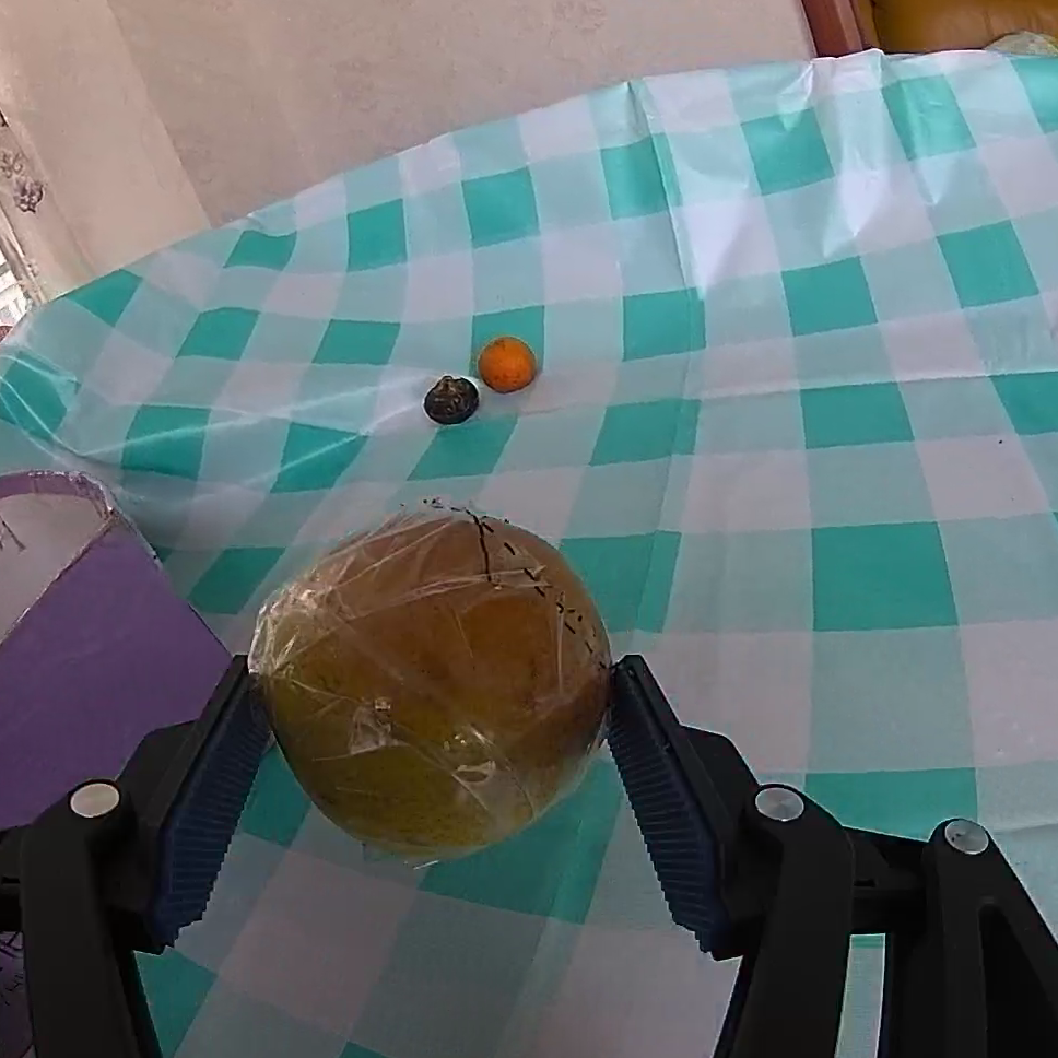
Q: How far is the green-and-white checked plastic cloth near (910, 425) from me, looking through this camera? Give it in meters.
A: 0.270 m
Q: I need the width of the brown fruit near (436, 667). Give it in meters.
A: 0.059 m
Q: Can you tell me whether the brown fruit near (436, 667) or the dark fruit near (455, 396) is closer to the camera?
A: the brown fruit
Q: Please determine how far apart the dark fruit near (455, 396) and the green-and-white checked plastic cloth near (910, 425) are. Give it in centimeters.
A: 27.9 cm
